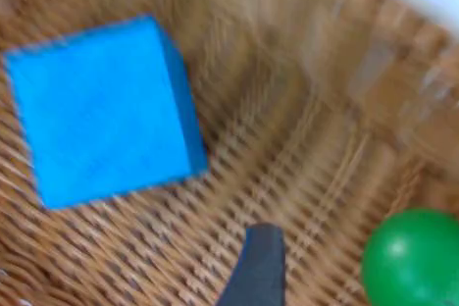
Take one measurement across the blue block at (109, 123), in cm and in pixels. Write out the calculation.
Physical size ≈ 5.0 cm
Edges: (86, 32), (127, 191)
Size in the image = √((127 − 86)² + (191 − 32)²) = 164 px
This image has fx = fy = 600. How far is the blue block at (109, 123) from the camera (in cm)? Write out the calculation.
Depth = focal length × physical size / size in the image = 600 × 5.0 / 164 = 18.3 cm
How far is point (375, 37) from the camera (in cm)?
19.6
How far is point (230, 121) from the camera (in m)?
0.235
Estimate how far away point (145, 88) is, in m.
0.183
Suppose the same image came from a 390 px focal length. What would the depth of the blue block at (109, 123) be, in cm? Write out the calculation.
Depth = focal length × physical size / size in the image = 390 × 5.0 / 164 = 11.9 cm
